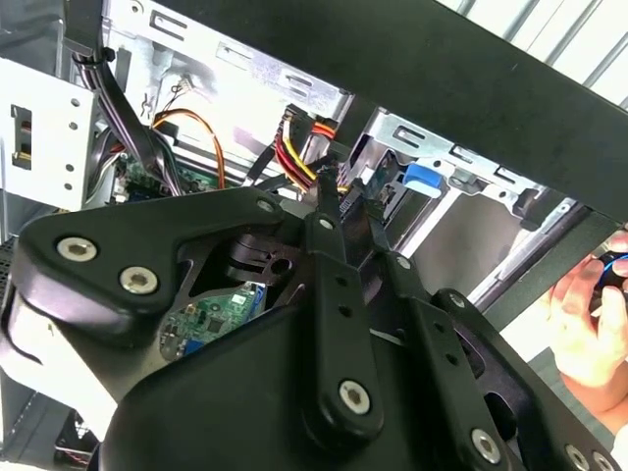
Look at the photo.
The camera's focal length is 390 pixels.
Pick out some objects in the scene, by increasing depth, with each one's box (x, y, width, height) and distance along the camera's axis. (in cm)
- blue plastic latch: [403, 164, 39, 34], 16.7 cm
- black cable bundle: [73, 48, 110, 147], 24.1 cm
- orange wire: [152, 108, 74, 81], 28.5 cm
- green circuit board: [125, 160, 93, 41], 33.5 cm
- green circuit board: [160, 284, 101, 77], 45.3 cm
- blue plastic latch: [183, 340, 22, 15], 45.9 cm

